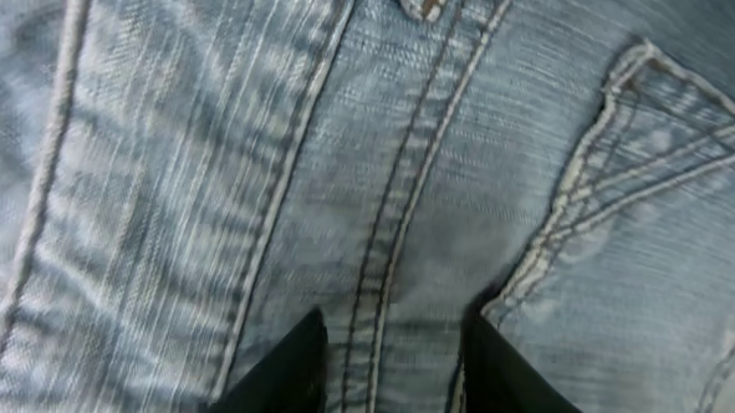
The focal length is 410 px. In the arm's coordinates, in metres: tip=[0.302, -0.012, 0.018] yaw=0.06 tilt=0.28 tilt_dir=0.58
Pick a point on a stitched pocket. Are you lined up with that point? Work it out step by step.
Stitched pocket: at (672, 215)
Going straight down, the gripper lands at: (387, 311)
Offset right in the picture ≈ 0.091 m
Offset up in the picture ≈ 0.017 m
Picture right, in the arm's axes = (cos(yaw), sin(yaw)) = (cos(0.06), sin(0.06)) = (0.998, 0.060)
Picture up, in the arm's axes = (-sin(yaw), cos(yaw)) = (-0.060, 0.998)
Move = offset right × picture right + offset up × picture up = 0.091 × (0.998, 0.060) + 0.017 × (-0.060, 0.998) = (0.090, 0.022) m
Target = tip + move = (0.302, -0.012) + (0.090, 0.022) = (0.392, 0.010) m
Length of the move = √(0.090² + 0.022²) = 0.093 m
Lined up (within 0.02 m)? 0.093 ≥ 0.02, so no
